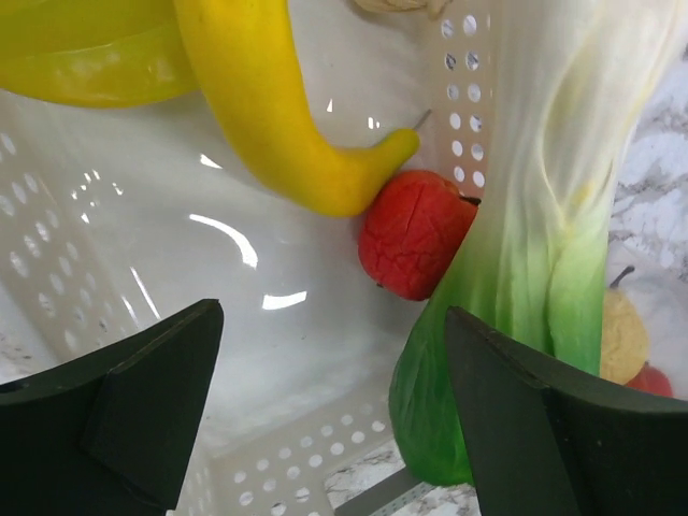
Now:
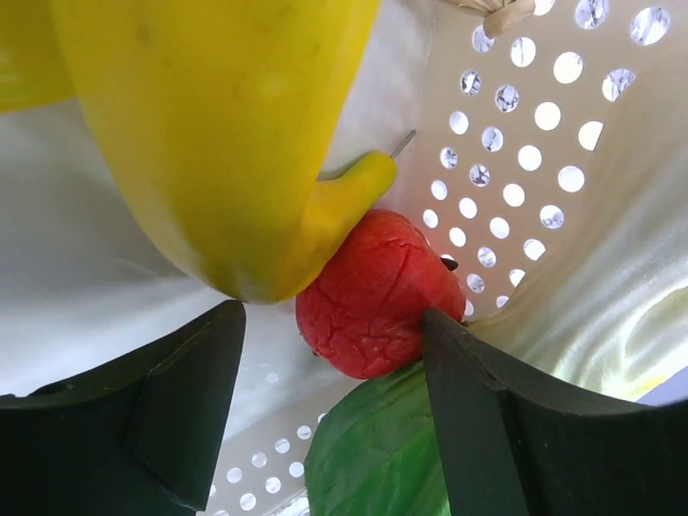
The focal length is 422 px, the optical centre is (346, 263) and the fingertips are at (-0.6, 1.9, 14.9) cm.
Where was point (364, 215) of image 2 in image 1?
[395, 172]
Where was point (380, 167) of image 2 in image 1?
[403, 136]
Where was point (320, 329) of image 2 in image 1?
[371, 259]
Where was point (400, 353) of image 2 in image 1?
[431, 267]
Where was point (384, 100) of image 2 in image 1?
[398, 98]
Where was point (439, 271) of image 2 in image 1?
[448, 198]
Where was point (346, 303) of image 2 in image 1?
[383, 234]
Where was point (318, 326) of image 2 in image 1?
[370, 257]
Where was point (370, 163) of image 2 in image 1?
[395, 135]
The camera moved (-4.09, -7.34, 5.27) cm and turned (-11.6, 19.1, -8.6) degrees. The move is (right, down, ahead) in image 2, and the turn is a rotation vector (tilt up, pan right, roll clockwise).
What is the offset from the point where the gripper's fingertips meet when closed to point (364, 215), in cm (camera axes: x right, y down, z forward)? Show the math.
In image 1: (395, 172)
Lens distortion: small
Without the rotation = (395, 172) rotated by (11.6, -19.1, 8.6) degrees = (272, 73)
Parallax in y = 73 - 215 = -142 px
Pixels from centre = 73 - 263 = -190 px
Depth = (focal length * move down - pixels from centre * move ahead) / parallax = (422 * (-7.34) - (-190) * 5.27) / (-142) = (-3097.48 - (-1001.3)) / (-142) = -2096.18 / (-142) = 14.8 cm
Right of the camera = (x - centre x) * depth / focal length = (364 - 346) * 14.8 / 422 = 0.6 cm
Down from the camera = (y - centre y) * depth / focal length = (215 - 263) * 14.8 / 422 = -1.7 cm
Offset = (right, down, depth) - fingertips = (0.6, -1.7, 14.8) - (-0.6, 1.9, 14.9) = (1.2, -3.6, -0.1) cm
Would the fingertips close on that exact spot? no
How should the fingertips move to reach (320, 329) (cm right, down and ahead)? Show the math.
In image 1: (371, 259)
Lens distortion: small
Without the rotation = (371, 259) rotated by (11.6, -19.1, 8.6) degrees = (233, 163)
Parallax in y = 163 - 329 = -166 px
Pixels from centre = 163 - 263 = -100 px
Depth = (focal length * move down - pixels from centre * move ahead) / parallax = (422 * (-7.34) - (-100) * 5.27) / (-166) = (-3097.48 - (-527)) / (-166) = -2570.48 / (-166) = 15.5 cm
Right of the camera = (x - centre x) * depth / focal length = (320 - 346) * 15.5 / 422 = -1.0 cm
Down from the camera = (y - centre y) * depth / focal length = (329 - 263) * 15.5 / 422 = 2.4 cm
Offset = (right, down, depth) - fingertips = (-1.0, 2.4, 15.5) - (-0.6, 1.9, 14.9) = (-0.4, 0.5, 0.6) cm
Would the fingertips close on that exact spot? yes
